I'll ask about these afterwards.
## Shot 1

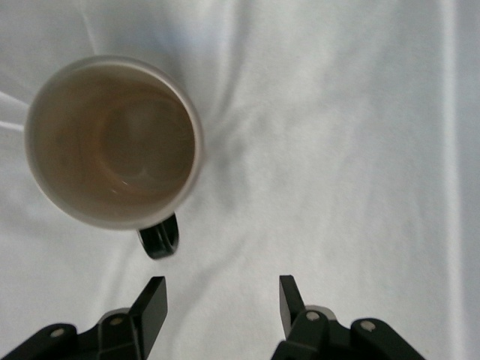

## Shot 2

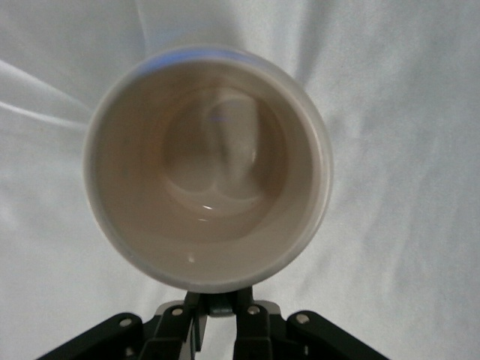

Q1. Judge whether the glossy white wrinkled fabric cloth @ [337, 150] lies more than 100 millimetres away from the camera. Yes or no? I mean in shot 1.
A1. yes

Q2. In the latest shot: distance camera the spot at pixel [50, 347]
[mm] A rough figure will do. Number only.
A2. 221

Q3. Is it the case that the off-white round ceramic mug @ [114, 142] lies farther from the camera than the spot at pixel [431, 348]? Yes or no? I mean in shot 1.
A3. no

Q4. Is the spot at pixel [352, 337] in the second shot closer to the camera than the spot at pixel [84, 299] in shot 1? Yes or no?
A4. yes

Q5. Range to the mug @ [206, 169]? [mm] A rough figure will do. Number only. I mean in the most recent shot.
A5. 185

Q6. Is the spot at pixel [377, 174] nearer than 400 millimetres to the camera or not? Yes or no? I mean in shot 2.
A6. yes

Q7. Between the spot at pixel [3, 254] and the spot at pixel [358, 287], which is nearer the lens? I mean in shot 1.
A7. spot at pixel [3, 254]

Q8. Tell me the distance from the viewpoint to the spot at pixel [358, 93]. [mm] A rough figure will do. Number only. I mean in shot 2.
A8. 204

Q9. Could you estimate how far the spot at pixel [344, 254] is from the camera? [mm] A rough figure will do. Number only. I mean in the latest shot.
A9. 227

